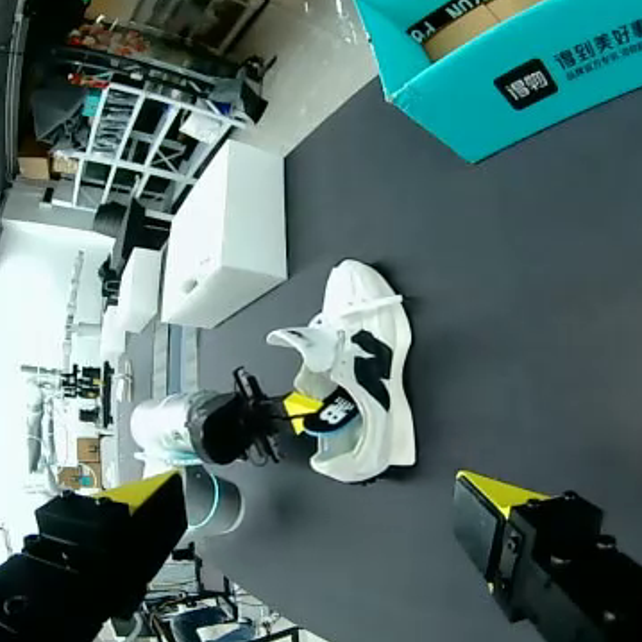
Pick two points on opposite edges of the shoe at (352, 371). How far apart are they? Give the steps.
Real size ~ 23.6 cm
Endpoints: (325, 296), (387, 468)
Apparent size = sqrt((387 - 325)**2 + (468 - 296)**2) = 183 px
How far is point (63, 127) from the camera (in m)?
2.64
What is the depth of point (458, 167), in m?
0.42
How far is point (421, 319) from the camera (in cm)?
45.4
